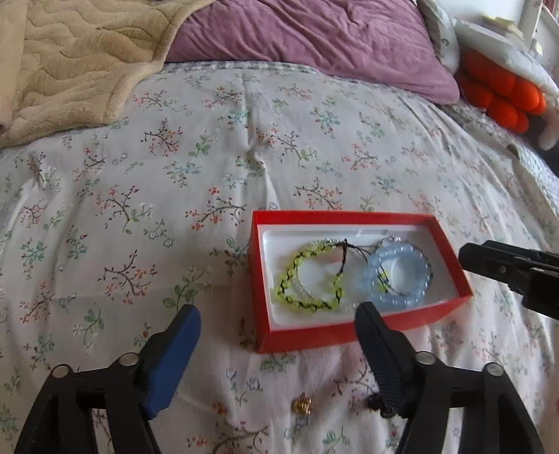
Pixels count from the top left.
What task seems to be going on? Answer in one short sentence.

A gripper seems to be sorting small jewelry-like items into or out of a box.

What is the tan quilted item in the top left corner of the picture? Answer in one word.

Blanket

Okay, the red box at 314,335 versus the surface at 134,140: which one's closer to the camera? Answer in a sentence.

The nearer one is the red box at 314,335.

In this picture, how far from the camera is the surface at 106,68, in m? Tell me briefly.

Around 0.344 m.

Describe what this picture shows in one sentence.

A red box with a white interior holding beaded loops sits on a floral-patterned sheet, with a few small items nearby, black gripper parts in the foreground, and bedding in the background.

